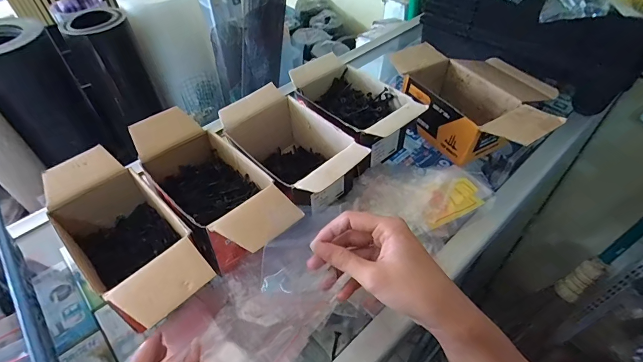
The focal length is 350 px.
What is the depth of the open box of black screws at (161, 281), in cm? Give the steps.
Edges: (64, 161), (180, 305)
Physical size ≈ 17.8 cm
Apparent size = √((180 − 64)² + (305 − 161)²) = 185 px
Distance from the camera = focal length × physical size ÷ apparent size = 350 × 17.8 ÷ 185 = 33.7 cm
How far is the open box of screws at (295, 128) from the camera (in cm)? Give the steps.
Edges: (227, 105), (351, 189)
Physical size ≈ 17.3 cm
Apparent size = √((351 − 227)² + (189 − 105)²) = 150 px
Distance from the camera = focal length × physical size ÷ apparent size = 350 × 17.3 ÷ 150 = 40.4 cm
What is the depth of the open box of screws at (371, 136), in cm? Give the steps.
Edges: (290, 70), (402, 147)
Physical size ≈ 17.3 cm
Apparent size = √((402 − 290)² + (147 − 70)²) = 136 px
Distance from the camera = focal length × physical size ÷ apparent size = 350 × 17.3 ÷ 136 = 44.5 cm
